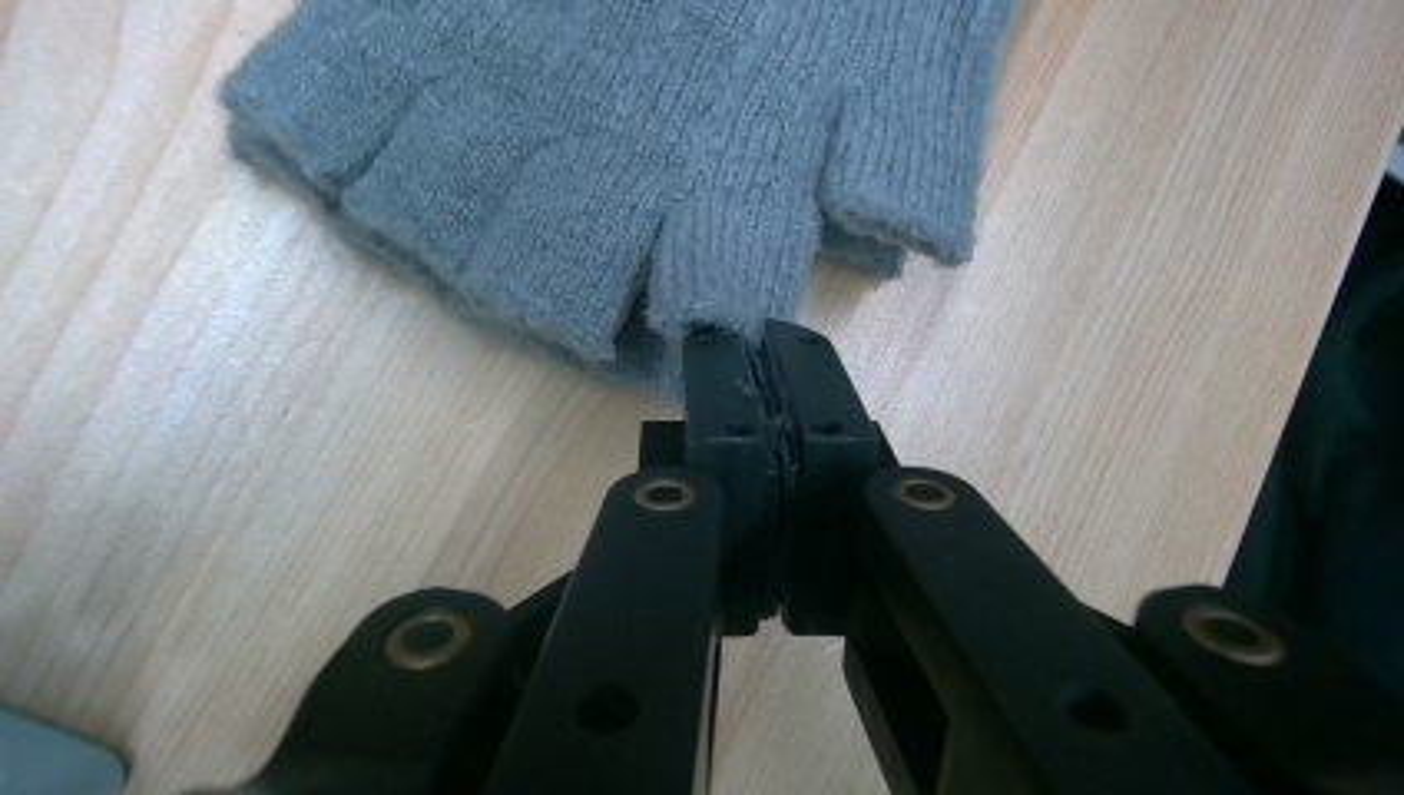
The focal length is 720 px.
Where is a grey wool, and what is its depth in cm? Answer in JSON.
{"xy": [607, 160], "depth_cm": 12.5}
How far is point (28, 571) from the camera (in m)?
0.11
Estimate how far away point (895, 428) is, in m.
0.14
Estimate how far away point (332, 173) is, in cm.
11.9
